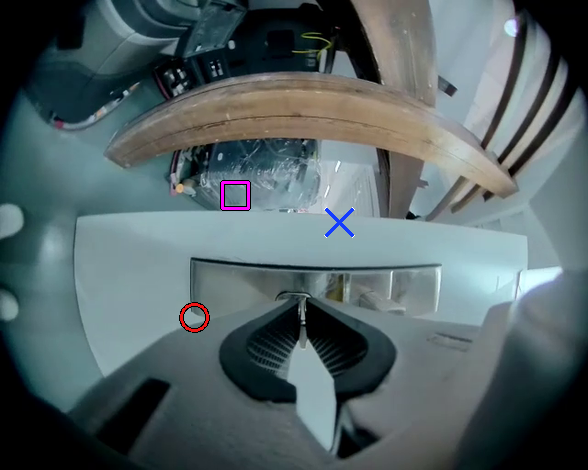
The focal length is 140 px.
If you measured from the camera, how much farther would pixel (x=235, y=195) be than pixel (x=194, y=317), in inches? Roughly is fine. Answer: around 32 in
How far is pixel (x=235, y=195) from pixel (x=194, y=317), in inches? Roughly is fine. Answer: around 38 in
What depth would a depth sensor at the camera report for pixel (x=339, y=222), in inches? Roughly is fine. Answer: around 5 in
